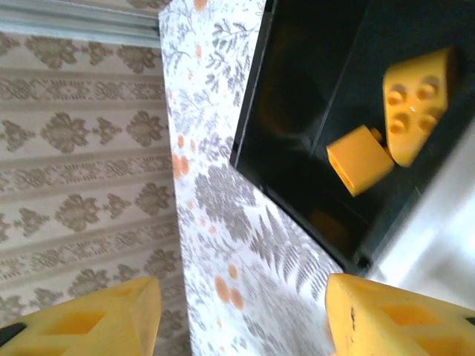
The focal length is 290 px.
> Which side of the photo is the orange-yellow lego at (x=418, y=84) on, left or right?
right
> If the centre marker had to be moved to sit on the yellow brick at (x=358, y=159), should the marker go right or left?
right
